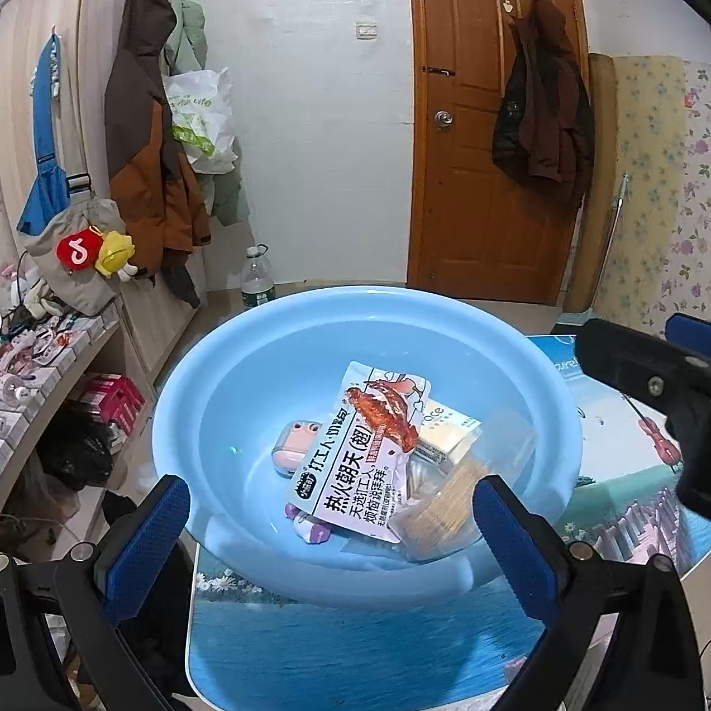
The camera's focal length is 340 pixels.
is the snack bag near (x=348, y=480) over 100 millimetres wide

No

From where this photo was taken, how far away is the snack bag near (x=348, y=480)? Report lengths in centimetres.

Looks like 21.3 centimetres.

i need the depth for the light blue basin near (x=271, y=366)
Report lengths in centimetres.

27.8 centimetres or so.

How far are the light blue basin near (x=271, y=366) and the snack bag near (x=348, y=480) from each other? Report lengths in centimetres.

About 11.5 centimetres, straight-line.

